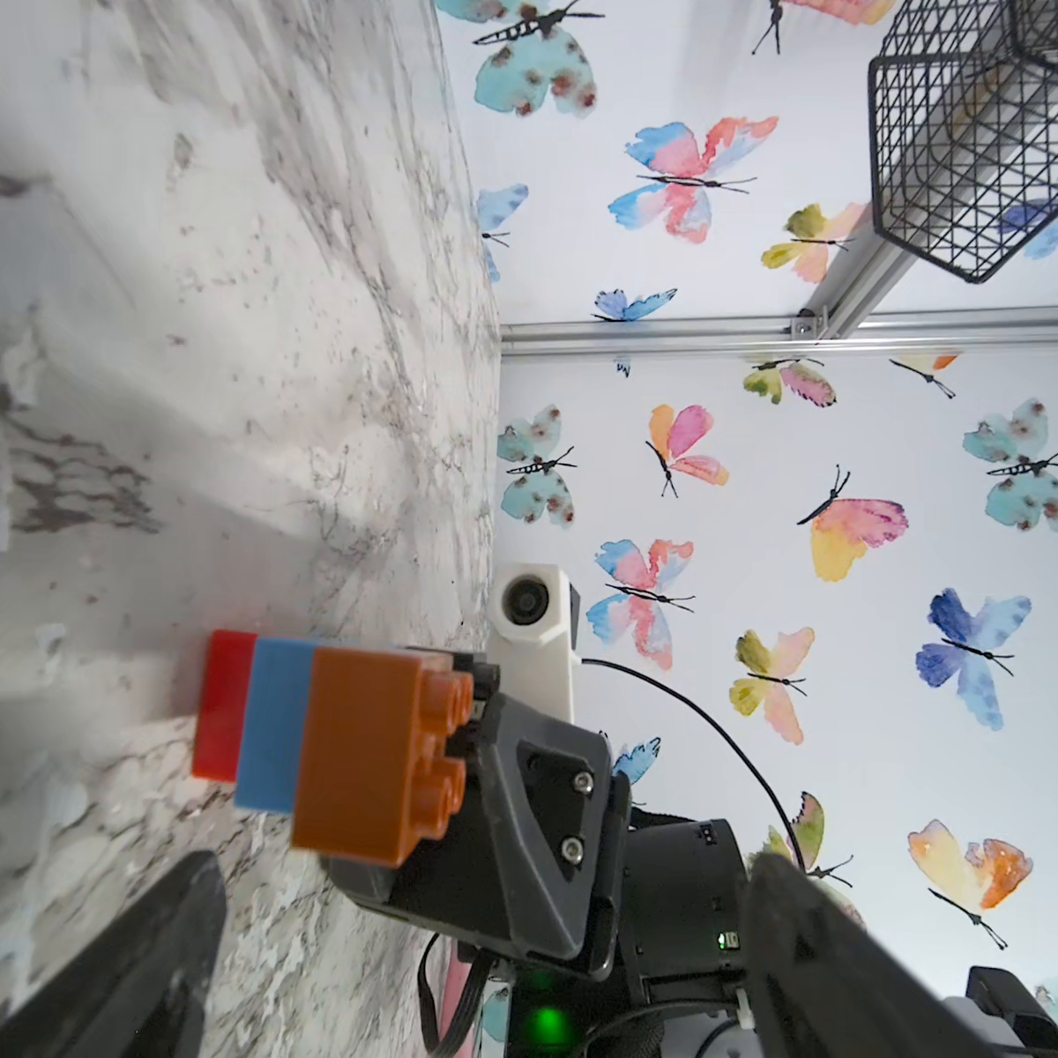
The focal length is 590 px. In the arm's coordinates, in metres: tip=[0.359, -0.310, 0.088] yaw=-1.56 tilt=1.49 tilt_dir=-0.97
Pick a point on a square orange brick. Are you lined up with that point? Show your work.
Square orange brick: pixel (373, 756)
Where the gripper would land if it went straight down: (58, 858)
Error right in the picture ≈ -0.006 m (measured parallel to the ground, though from here the point appears right of the landing spot)
Error up in the picture ≈ 0.018 m
Picture right, in the arm's axes = (cos(yaw), sin(yaw)) = (cos(-1.56), sin(-1.56)) = (0.011, -1.000)
Picture up, in the arm's axes = (-sin(yaw), cos(yaw)) = (1.000, 0.011)
Move = error right × picture right + error up × picture up = -0.006 × (0.011, -1.000) + 0.018 × (1.000, 0.011) = (0.018, 0.006) m
Goal = tip + move = (0.359, -0.310) + (0.018, 0.006) = (0.377, -0.304) m
Length of the move = √(0.018² + 0.006²) = 0.019 m
Lined up (within 0.02 m)? 0.019 < 0.02, so yes
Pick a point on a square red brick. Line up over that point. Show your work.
Square red brick: pixel (223, 707)
Where the gripper would land if it went straight down: (58, 858)
Error right in the picture ≈ 0.035 m
Error up in the picture ≈ 0.019 m
Picture right, in the arm's axes = (cos(yaw), sin(yaw)) = (cos(-1.56), sin(-1.56)) = (0.011, -1.000)
Picture up, in the arm's axes = (-sin(yaw), cos(yaw)) = (1.000, 0.011)
Move = error right × picture right + error up × picture up = 0.035 × (0.011, -1.000) + 0.019 × (1.000, 0.011) = (0.019, -0.035) m
Goal = tip + move = (0.359, -0.310) + (0.019, -0.035) = (0.378, -0.345) m
Length of the move = √(0.019² + (-0.035)²) = 0.040 m
Already lined up (within 0.02 m)? 0.040 ≥ 0.02, so no
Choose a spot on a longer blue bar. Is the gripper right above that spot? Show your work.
Longer blue bar: pixel (276, 725)
Where the gripper would land if it went straight down: (58, 858)
Error right in the picture ≈ 0.011 m
Error up in the picture ≈ 0.019 m
Picture right, in the arm's axes = (cos(yaw), sin(yaw)) = (cos(-1.56), sin(-1.56)) = (0.011, -1.000)
Picture up, in the arm's axes = (-sin(yaw), cos(yaw)) = (1.000, 0.011)
Move = error right × picture right + error up × picture up = 0.011 × (0.011, -1.000) + 0.019 × (1.000, 0.011) = (0.019, -0.011) m
Goal = tip + move = (0.359, -0.310) + (0.019, -0.011) = (0.378, -0.321) m
Length of the move = √(0.019² + (-0.011)²) = 0.022 m
Lined up (within 0.02 m)? 0.022 ≥ 0.02, so no
